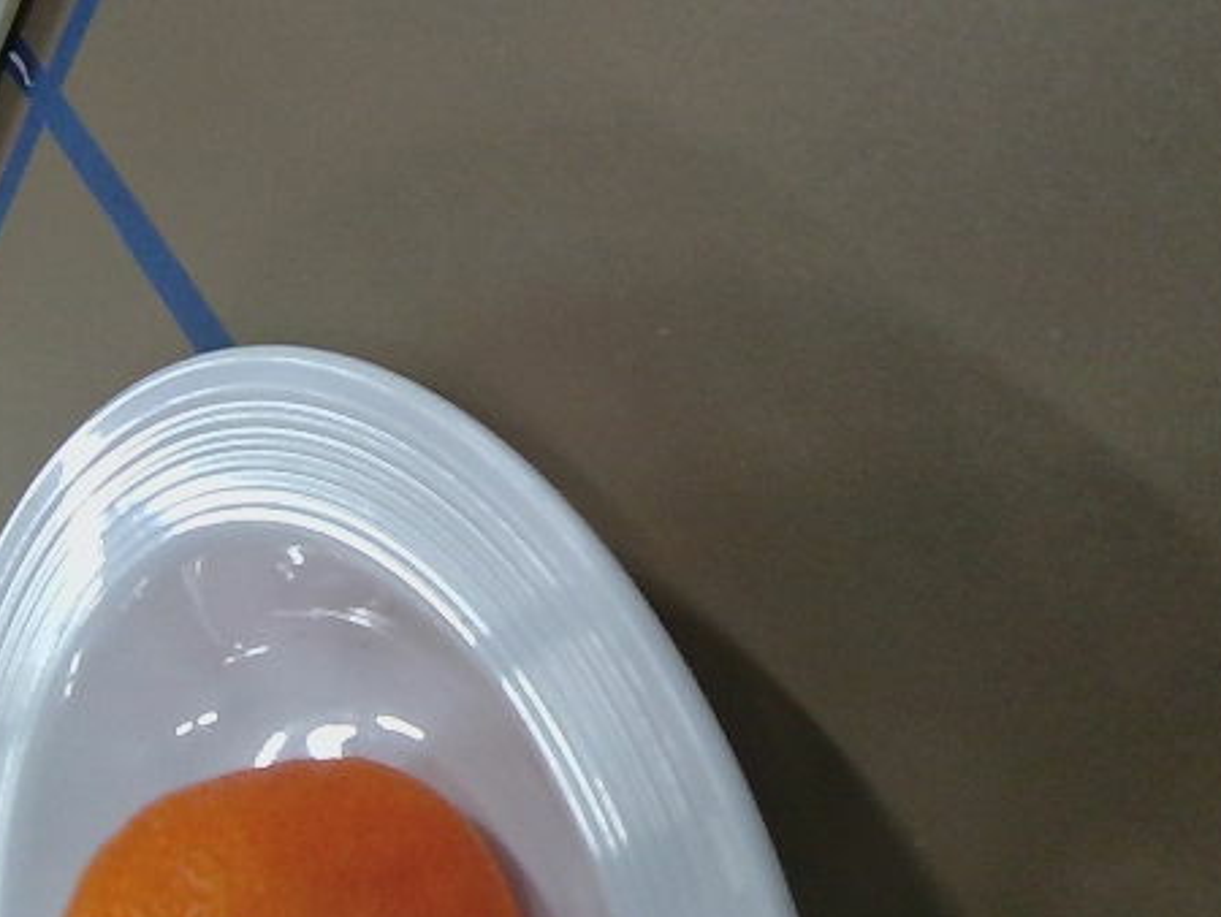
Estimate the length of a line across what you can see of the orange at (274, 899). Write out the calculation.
Physical size: about 6.1 cm
Endpoints: (74, 899), (514, 899)
Size in the image = 514 - 74 = 440 px
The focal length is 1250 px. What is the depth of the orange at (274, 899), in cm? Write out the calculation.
Distance = focal length * physical size / size in the image = 1250 * 6.1 / 440 = 17.3 cm
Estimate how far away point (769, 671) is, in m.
0.178
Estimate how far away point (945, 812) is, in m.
0.161
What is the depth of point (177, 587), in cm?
22.0
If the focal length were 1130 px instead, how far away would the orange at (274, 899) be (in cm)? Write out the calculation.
Distance = focal length * physical size / size in the image = 1130 * 6.1 / 440 = 15.7 cm
